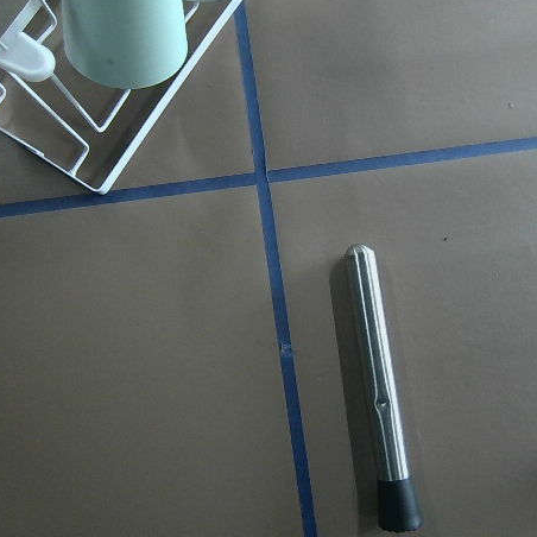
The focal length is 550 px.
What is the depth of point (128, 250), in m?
0.421
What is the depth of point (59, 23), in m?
0.428
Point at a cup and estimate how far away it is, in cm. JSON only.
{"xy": [126, 43], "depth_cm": 31.2}
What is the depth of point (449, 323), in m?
0.427
